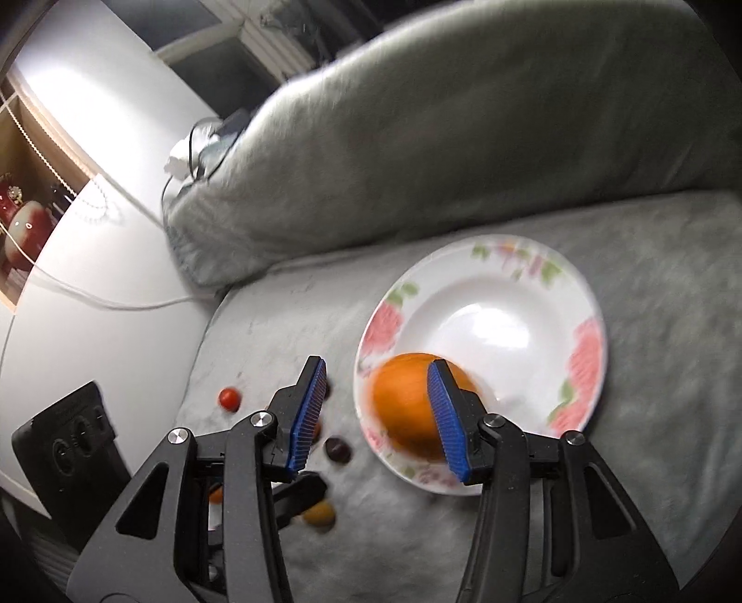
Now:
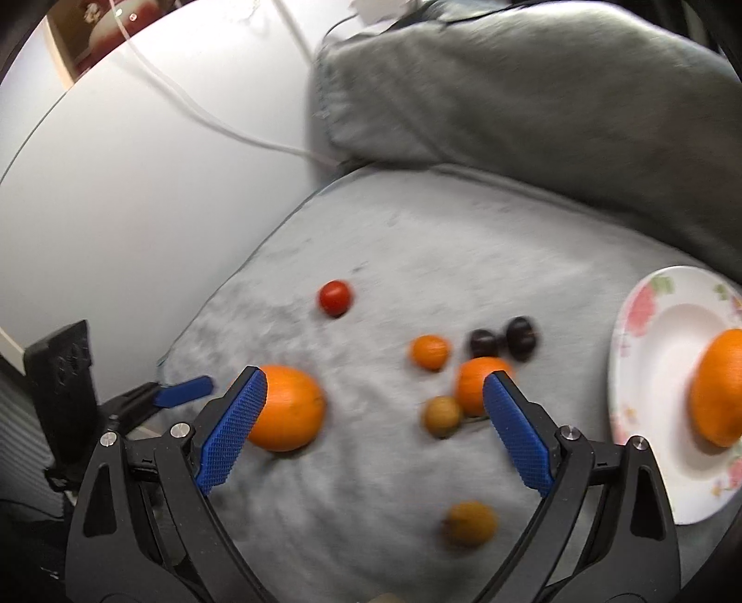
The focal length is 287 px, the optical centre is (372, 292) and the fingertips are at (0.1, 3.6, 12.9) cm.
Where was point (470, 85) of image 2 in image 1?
[242, 214]
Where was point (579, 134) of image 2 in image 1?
[315, 209]
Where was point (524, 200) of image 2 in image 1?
[323, 269]
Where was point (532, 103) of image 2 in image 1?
[277, 208]
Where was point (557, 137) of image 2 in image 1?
[307, 219]
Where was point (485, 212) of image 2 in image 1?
[298, 295]
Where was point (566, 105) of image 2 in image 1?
[294, 196]
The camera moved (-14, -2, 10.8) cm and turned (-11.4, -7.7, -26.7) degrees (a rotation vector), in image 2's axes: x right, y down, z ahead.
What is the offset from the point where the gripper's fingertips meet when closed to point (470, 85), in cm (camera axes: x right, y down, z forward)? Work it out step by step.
Match in image 1: (242, 214)
Lens distortion: too large to triangulate
Depth ≈ 20.9 cm
Right of the camera ≈ 9.3 cm
Down from the camera ≈ -19.8 cm
Offset = (right, down, depth) - fingertips = (9.3, -19.8, 20.9) - (0.1, 3.6, 12.9) = (9.2, -23.4, 8.0) cm
Between the fingers? no
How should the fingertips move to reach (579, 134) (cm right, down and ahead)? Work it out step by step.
Match in image 1: (315, 209)
Lens distortion: too large to triangulate
Depth ≈ 16.7 cm
Right of the camera ≈ 17.7 cm
Down from the camera ≈ -13.5 cm
Offset = (right, down, depth) - fingertips = (17.7, -13.5, 16.7) - (0.1, 3.6, 12.9) = (17.6, -17.1, 3.8) cm
Between the fingers? no
